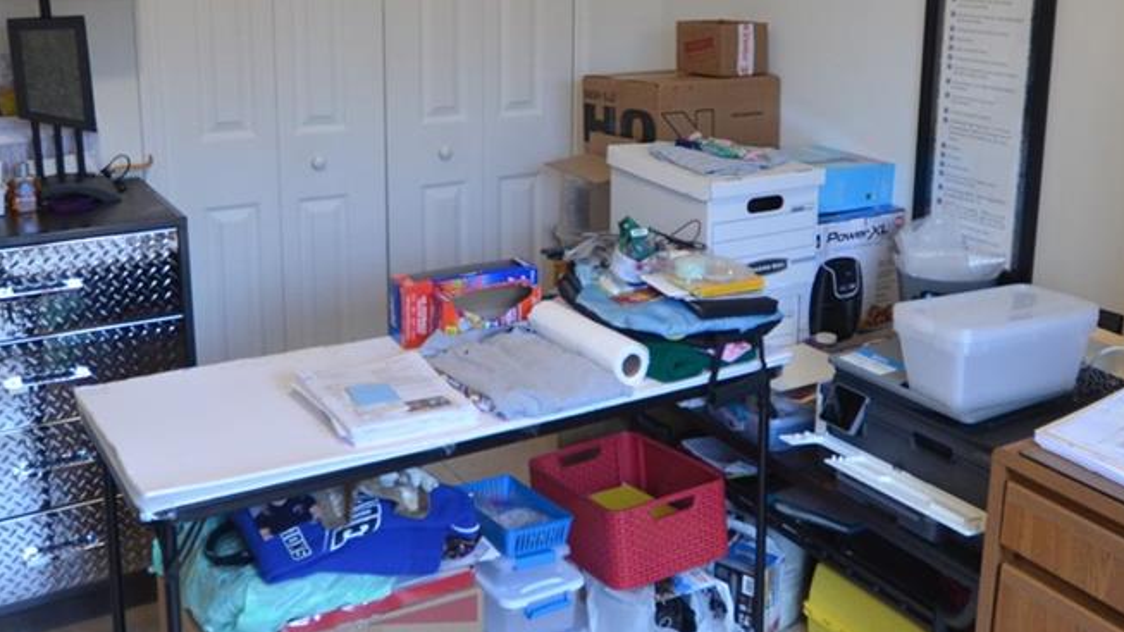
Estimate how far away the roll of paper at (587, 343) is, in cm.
224.6
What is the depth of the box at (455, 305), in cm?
236.5
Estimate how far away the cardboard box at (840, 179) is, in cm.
276.6
